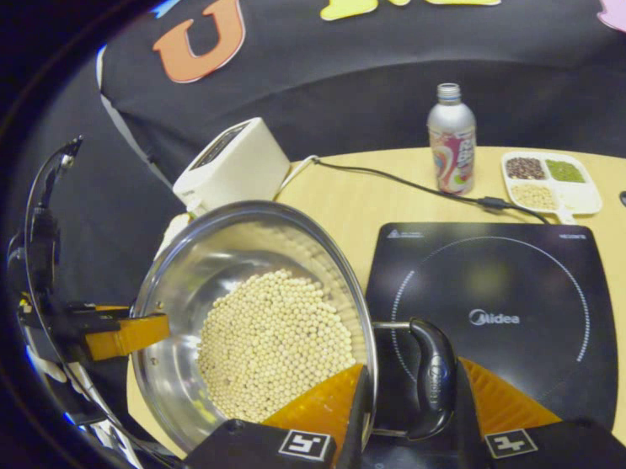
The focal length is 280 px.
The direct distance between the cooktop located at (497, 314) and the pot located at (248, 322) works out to 22.9 centimetres.
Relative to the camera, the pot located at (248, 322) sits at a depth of 24.3 centimetres.
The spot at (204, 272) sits 27.5 centimetres from the camera.
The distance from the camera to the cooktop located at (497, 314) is 18.0 centimetres.
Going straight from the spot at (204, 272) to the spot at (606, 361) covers 40.0 centimetres.
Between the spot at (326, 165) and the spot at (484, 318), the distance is 44.1 centimetres.
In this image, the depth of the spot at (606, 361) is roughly 9.5 centimetres.
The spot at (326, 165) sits 53.5 centimetres from the camera.
